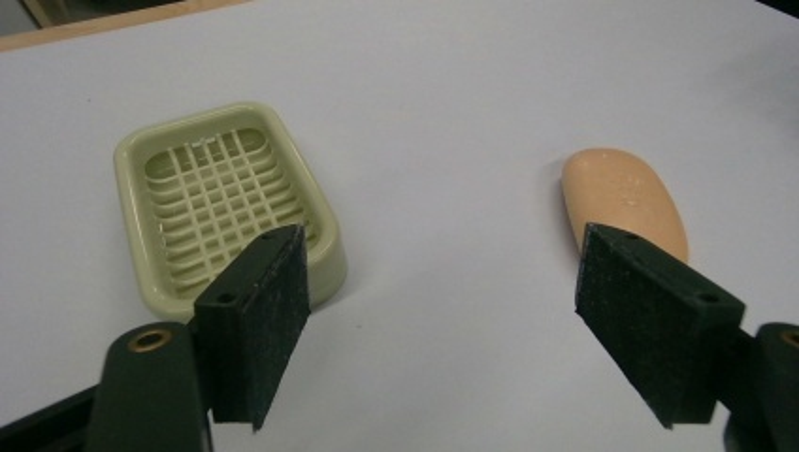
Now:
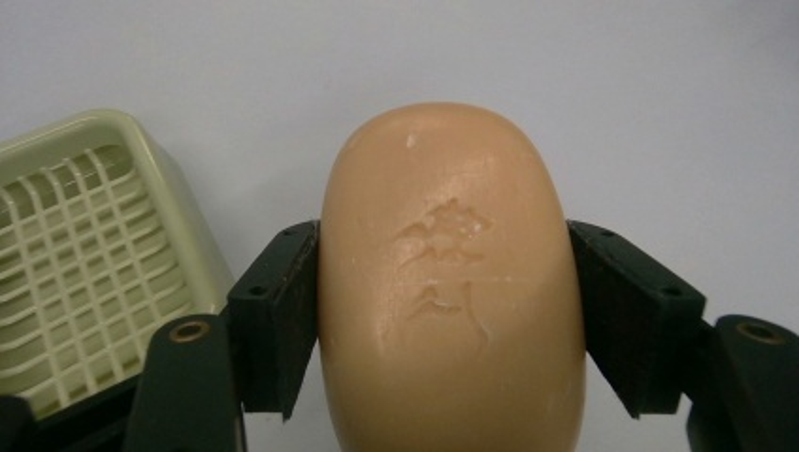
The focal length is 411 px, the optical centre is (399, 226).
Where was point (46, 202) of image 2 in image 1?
[200, 162]
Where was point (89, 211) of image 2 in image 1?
[231, 170]
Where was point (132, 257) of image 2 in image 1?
[264, 200]
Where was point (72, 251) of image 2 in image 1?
[220, 194]
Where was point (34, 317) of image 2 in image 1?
[193, 233]
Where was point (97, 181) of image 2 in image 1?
[236, 152]
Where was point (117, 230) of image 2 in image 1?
[252, 183]
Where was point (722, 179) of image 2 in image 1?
[711, 190]
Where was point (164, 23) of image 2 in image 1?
[278, 60]
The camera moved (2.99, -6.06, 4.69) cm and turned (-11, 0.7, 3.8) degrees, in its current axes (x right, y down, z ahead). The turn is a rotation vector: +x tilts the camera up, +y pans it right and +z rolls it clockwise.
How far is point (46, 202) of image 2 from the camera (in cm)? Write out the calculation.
Match in image 1: (200, 162)
Lens distortion: small
With the camera's turn undone = (200, 162) rotated by (11, -0.7, -3.8) degrees = (177, 92)
Shift in x = 177 − 46 = 131 px
Pixels from centre = 177 − 399 = -222 px
Depth = (focal length × move right − pixels from centre × move ahead) / shift = (411 × 2.99 − (-222) × 4.69) / 131 = (1228.89 − (-1041.18)) / 131 = 2270.07 / 131 = 17.3 cm
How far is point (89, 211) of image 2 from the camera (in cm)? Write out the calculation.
Match in image 1: (231, 170)
Lens distortion: small
With the camera's turn undone = (231, 170) rotated by (11, -0.7, -3.8) degrees = (211, 98)
Shift in x = 211 − 89 = 122 px
Pixels from centre = 211 − 399 = -188 px
Depth = (focal length × move right − pixels from centre × move ahead) / shift = (411 × 2.99 − (-188) × 4.69) / 122 = (1228.89 − (-881.72)) / 122 = 2110.61 / 122 = 17.3 cm
